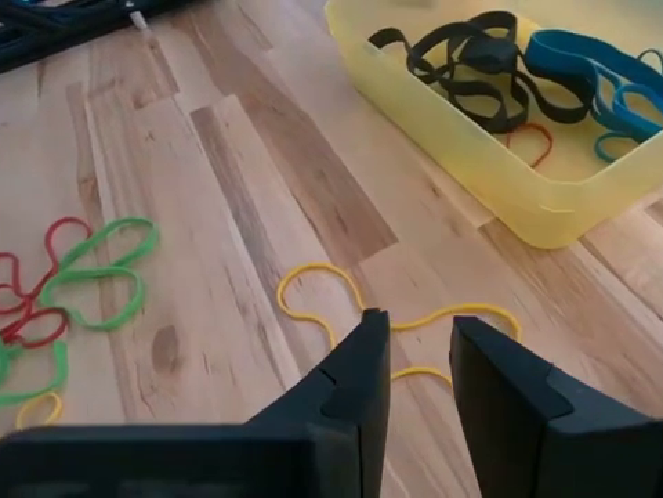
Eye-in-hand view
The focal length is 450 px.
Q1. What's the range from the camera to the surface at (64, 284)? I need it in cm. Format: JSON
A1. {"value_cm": 32.0}

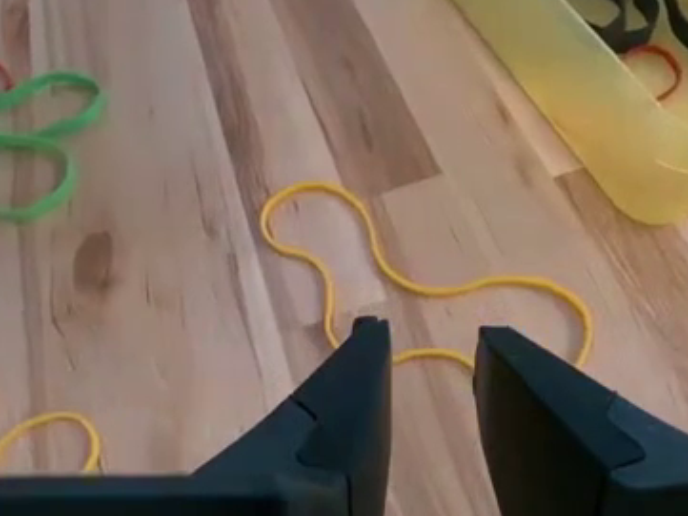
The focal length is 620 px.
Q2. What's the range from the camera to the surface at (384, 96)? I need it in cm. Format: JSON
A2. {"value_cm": 29.8}

